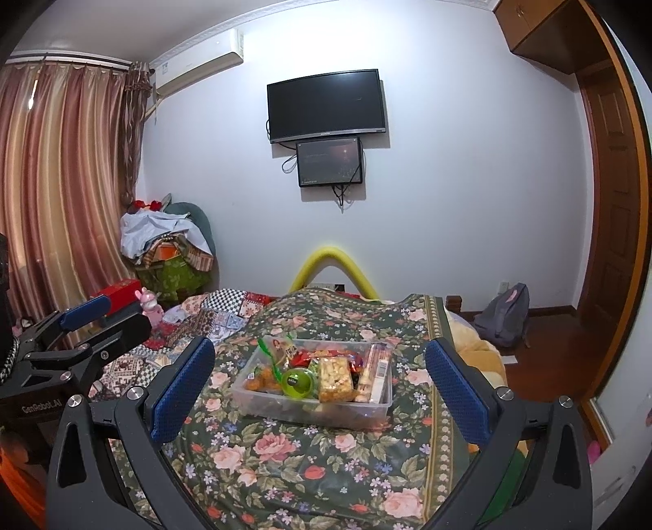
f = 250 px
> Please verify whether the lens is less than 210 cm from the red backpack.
No red backpack visible
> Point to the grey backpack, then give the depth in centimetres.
(503, 316), 118.6 cm
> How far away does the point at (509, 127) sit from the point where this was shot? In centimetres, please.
110.0
